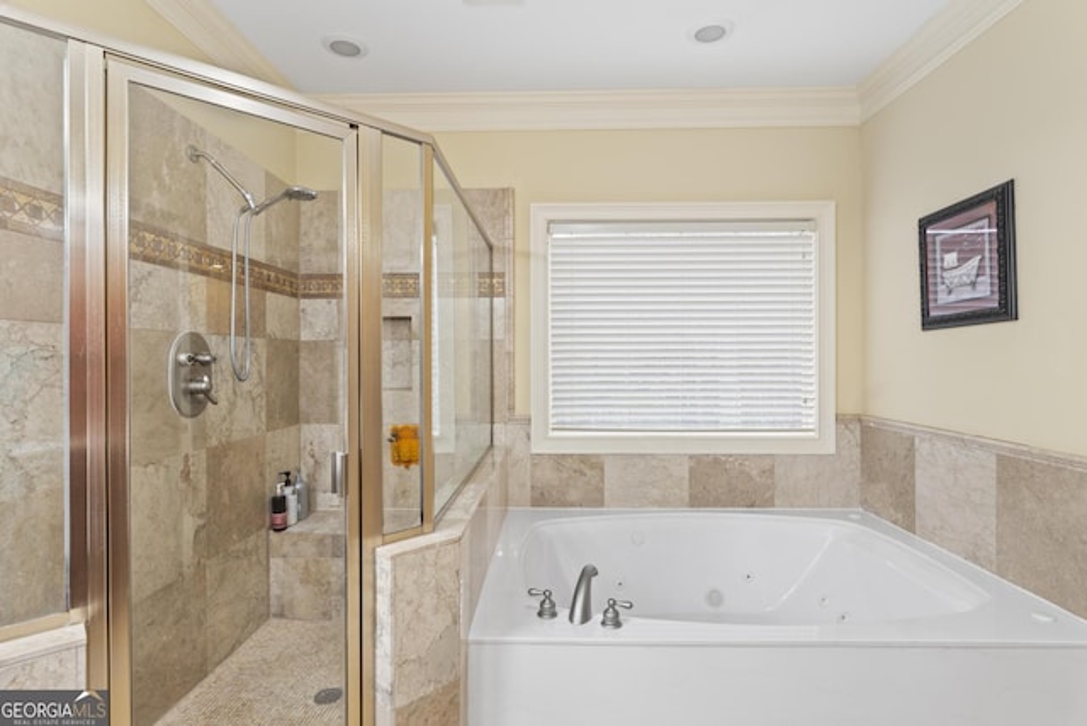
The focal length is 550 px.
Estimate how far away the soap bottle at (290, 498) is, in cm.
140.0
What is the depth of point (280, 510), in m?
1.395
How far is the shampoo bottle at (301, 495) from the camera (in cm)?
139.6
